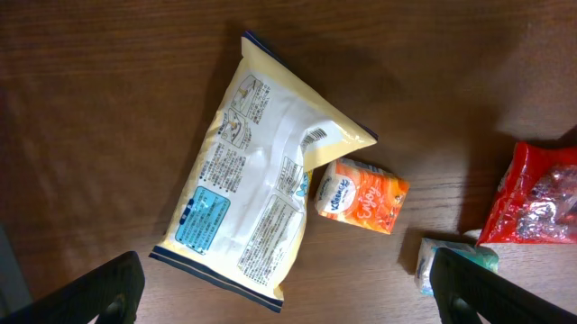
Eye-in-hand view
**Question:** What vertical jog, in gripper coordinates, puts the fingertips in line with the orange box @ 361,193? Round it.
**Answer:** 7 centimeters down

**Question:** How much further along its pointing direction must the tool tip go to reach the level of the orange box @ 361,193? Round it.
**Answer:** Approximately 15 centimeters

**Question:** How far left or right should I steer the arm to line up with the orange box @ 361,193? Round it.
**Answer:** 7 centimeters to the right

